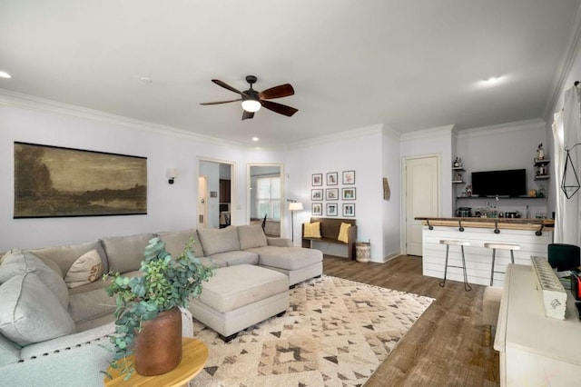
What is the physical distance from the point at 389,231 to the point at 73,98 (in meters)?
5.93

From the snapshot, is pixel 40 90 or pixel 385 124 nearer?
pixel 40 90

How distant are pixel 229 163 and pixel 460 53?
16.4 ft

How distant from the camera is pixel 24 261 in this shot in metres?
1.78

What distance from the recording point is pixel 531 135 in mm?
5008

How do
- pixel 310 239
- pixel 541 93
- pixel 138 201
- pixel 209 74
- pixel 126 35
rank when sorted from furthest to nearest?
1. pixel 310 239
2. pixel 138 201
3. pixel 541 93
4. pixel 209 74
5. pixel 126 35

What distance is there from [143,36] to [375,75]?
245cm

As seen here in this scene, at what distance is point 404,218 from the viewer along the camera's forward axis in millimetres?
6020

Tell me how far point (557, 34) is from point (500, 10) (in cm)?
80

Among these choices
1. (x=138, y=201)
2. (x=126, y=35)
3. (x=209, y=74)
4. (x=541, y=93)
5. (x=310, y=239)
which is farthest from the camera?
(x=310, y=239)

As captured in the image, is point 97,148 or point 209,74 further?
point 97,148

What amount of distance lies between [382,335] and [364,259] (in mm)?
2907

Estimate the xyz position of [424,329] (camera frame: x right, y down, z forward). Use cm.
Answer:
(133, 135, 263)

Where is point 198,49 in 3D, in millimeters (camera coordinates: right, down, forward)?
(-899, -1404, 2586)

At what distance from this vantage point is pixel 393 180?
5836mm

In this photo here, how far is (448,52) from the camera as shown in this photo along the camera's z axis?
2.67m

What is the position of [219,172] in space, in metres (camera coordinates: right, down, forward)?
(-2.52, -0.76, 9.38)

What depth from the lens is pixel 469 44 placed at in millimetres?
2545

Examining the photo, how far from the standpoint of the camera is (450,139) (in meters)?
5.36

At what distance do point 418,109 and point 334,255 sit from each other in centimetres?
345

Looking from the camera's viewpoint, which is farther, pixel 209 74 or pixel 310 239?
pixel 310 239

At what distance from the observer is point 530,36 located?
95.4 inches

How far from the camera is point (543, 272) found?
1544 mm
